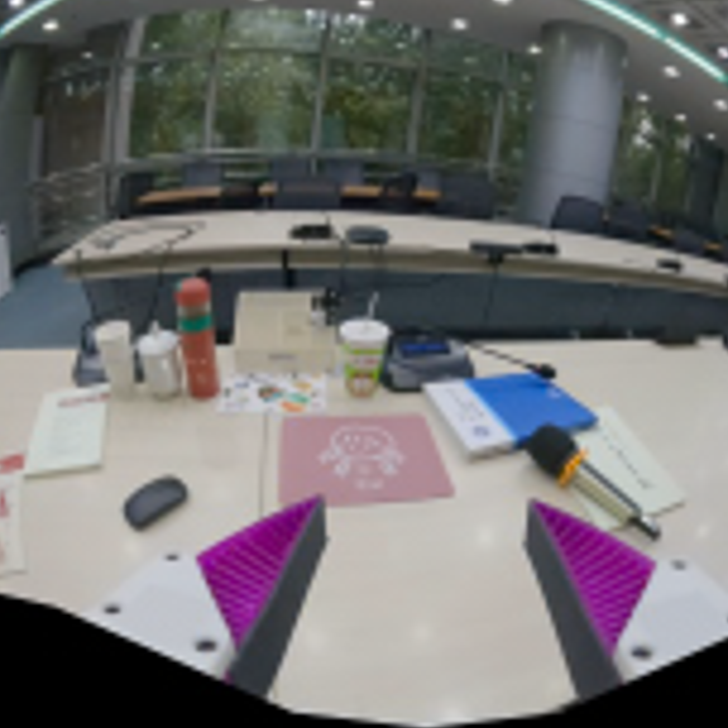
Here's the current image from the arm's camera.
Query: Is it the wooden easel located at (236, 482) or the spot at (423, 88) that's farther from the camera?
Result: can't see any wooden easel
Query: At which pixel can you see the red-capped bottle, and how far away, in mm?
Result: (198, 337), 716 mm
Query: Point to a dark grey mouse.
Result: (155, 500)
Query: Are the camera and the cup located at (366, 356) more than 390 mm apart?
Result: yes
Query: i need the depth for the pale table located at (419, 581)
Result: 465 mm
